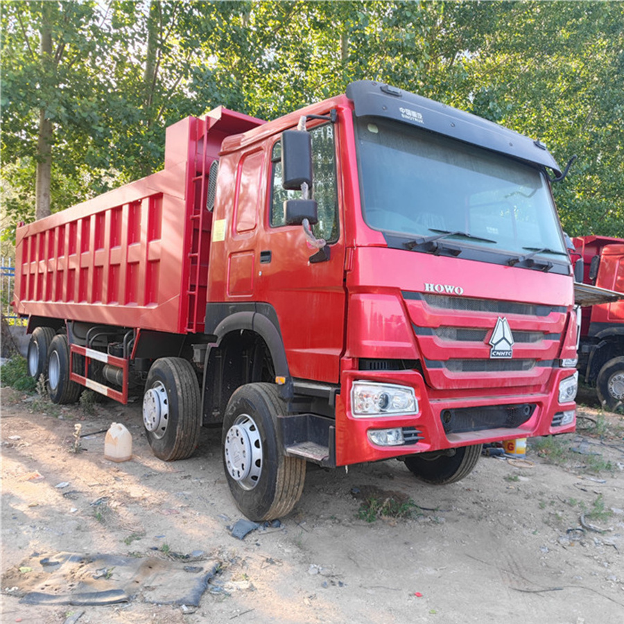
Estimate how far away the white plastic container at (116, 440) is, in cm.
518.0
